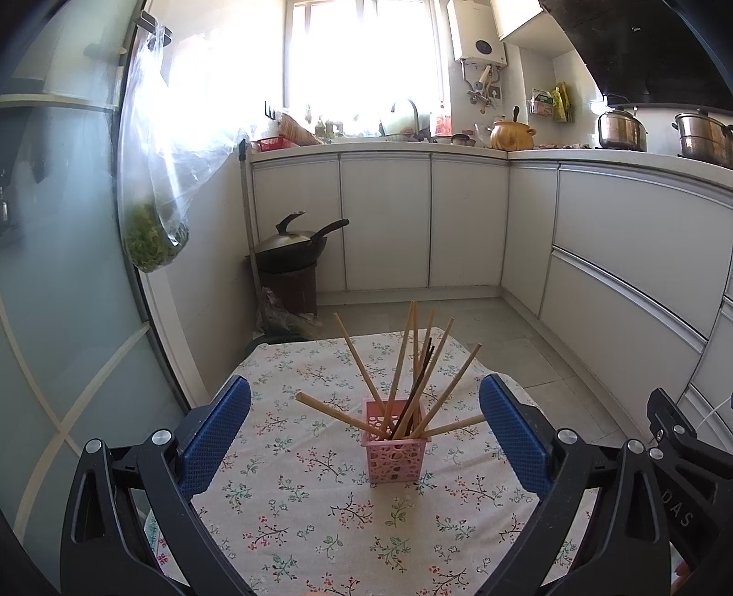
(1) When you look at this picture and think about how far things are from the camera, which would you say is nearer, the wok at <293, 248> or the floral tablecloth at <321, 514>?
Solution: The floral tablecloth.
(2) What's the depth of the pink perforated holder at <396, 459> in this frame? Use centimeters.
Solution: 29.6 centimeters.
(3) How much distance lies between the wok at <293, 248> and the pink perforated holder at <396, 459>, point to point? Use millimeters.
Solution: 802 millimeters.
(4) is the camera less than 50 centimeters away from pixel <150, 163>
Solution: Yes.
